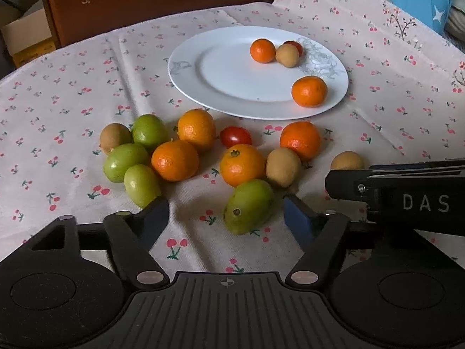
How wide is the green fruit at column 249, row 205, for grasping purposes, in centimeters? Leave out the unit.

2.8

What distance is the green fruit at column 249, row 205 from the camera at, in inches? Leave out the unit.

5.9

